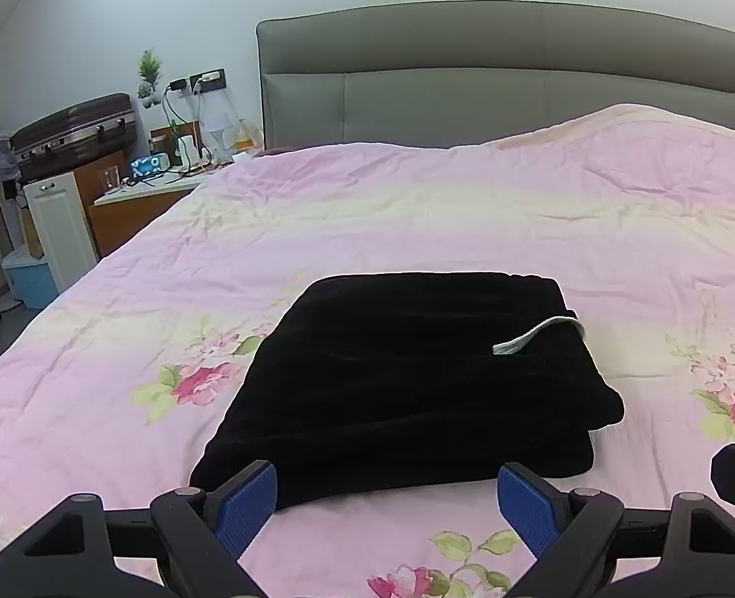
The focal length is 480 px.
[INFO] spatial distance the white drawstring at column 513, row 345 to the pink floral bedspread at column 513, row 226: 45 cm.
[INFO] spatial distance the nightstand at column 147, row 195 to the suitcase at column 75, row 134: 49 cm.
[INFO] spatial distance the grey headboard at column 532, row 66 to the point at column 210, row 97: 121 cm.
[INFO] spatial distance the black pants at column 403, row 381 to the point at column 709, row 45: 151 cm.
